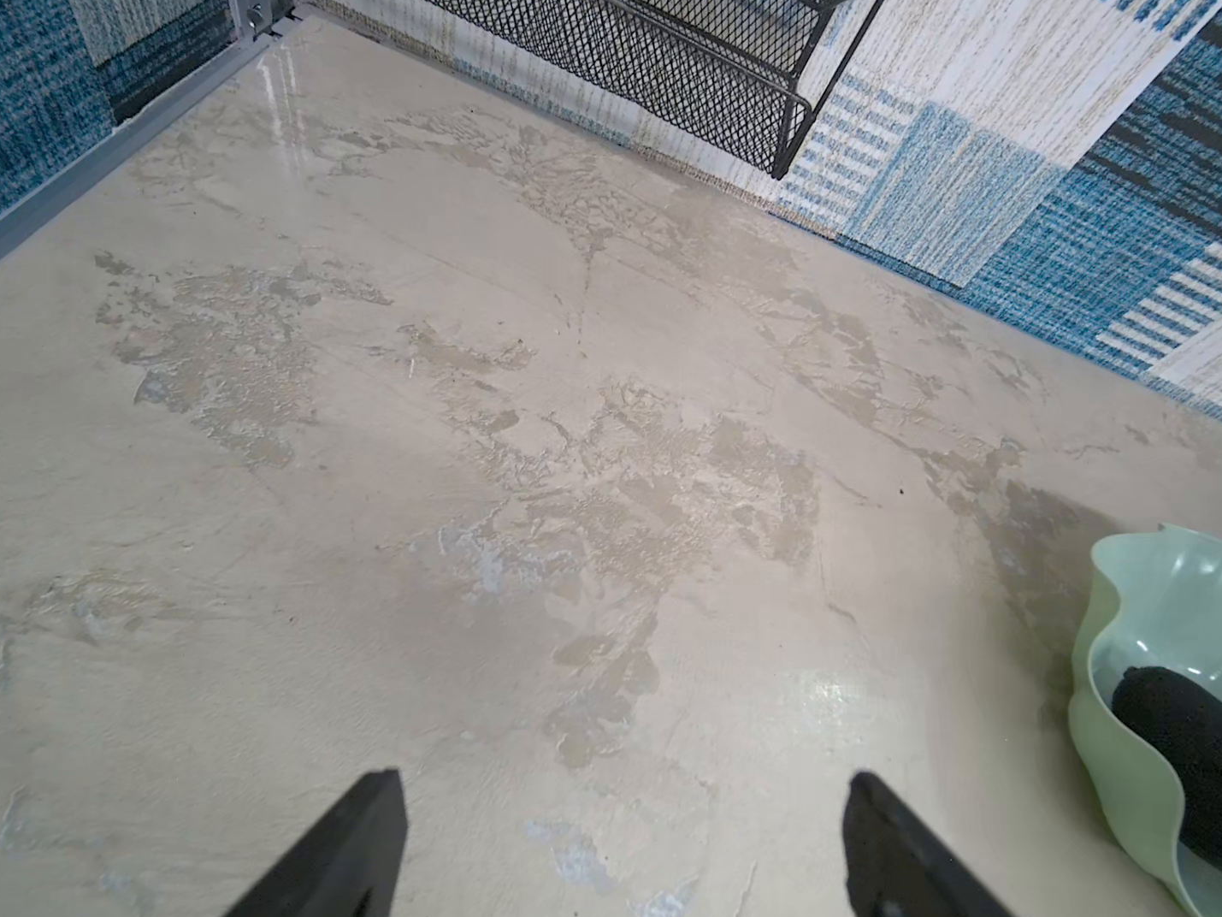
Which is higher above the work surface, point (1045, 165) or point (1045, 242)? It's point (1045, 165).
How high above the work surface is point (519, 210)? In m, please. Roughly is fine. It's 0.00 m up.
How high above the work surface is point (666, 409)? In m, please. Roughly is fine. Its height is 0.00 m.
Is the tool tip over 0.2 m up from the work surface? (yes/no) no
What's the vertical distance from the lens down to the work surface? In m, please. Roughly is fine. The camera is at 0.25 m.
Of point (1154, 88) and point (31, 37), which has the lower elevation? It's point (31, 37).
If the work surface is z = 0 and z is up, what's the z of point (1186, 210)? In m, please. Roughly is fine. Its height is 0.11 m.
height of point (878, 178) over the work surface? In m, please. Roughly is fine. It's 0.04 m up.
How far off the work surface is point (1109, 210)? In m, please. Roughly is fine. Its height is 0.09 m.
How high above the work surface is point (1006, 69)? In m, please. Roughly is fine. It's 0.14 m up.
